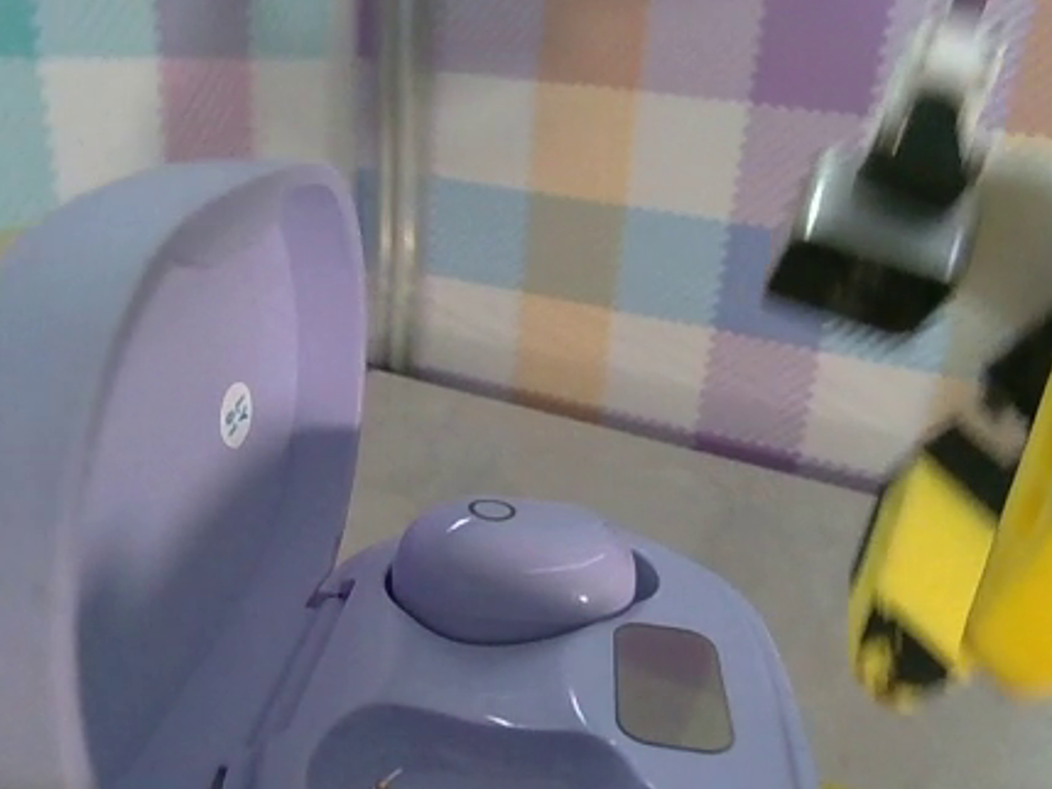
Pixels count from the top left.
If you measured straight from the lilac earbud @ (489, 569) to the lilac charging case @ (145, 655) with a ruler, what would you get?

2.7 centimeters

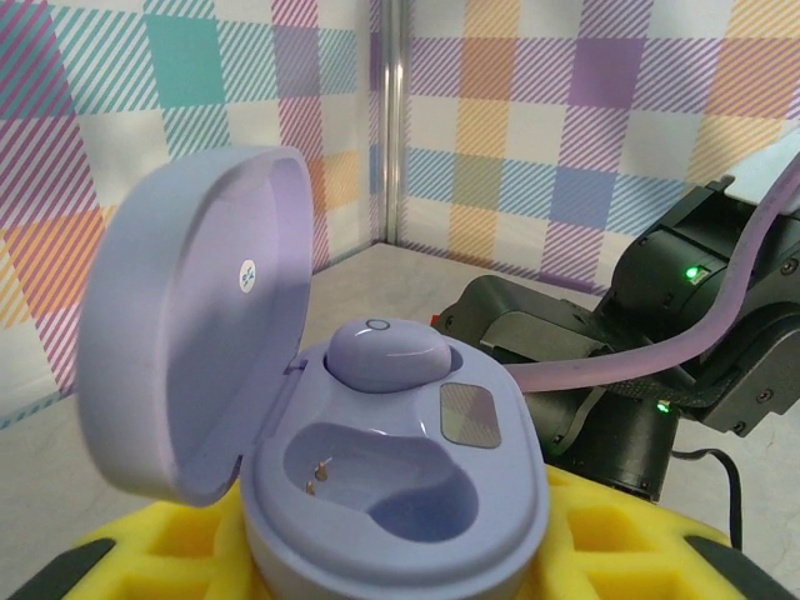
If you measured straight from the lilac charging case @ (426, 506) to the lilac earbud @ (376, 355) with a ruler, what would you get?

2.5 centimeters

